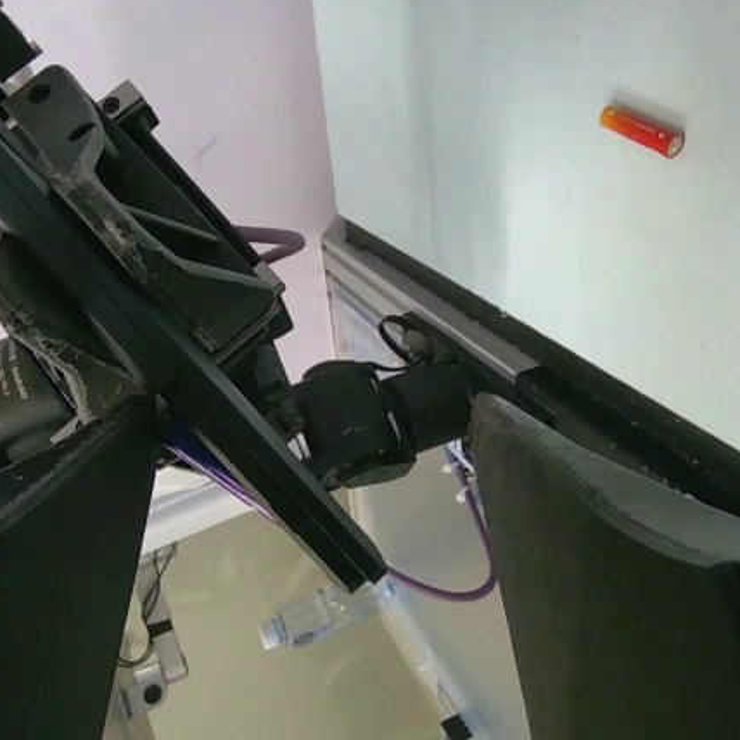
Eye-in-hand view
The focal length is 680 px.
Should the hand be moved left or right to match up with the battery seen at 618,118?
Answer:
right
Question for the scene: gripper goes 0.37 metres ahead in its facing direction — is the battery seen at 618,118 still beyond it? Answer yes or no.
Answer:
no
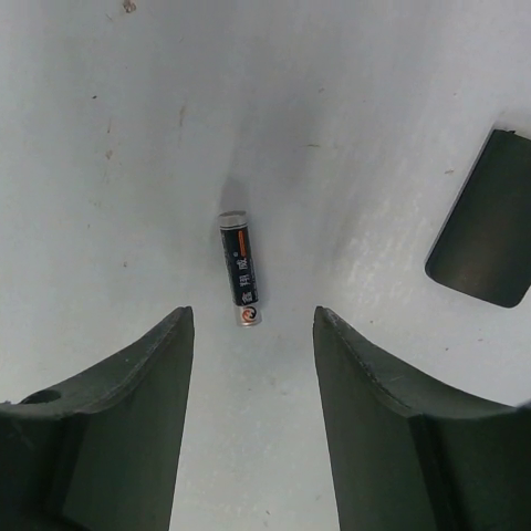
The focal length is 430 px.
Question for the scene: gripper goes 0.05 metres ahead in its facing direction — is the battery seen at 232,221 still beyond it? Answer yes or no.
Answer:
no
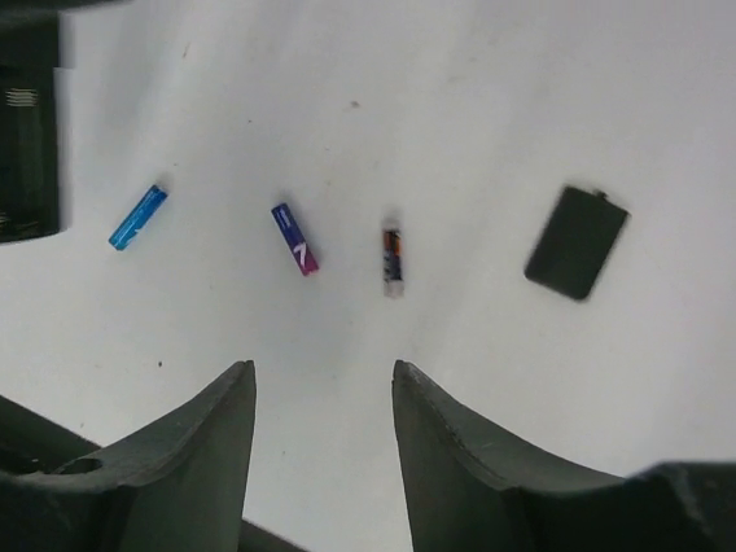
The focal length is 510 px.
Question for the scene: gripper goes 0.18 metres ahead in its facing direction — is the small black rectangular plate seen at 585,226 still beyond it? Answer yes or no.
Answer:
no
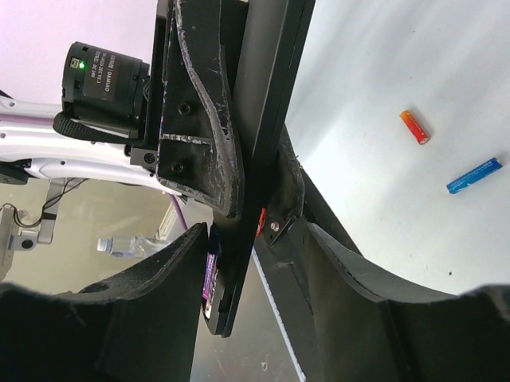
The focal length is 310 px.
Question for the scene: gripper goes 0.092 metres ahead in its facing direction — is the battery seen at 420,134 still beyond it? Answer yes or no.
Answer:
yes
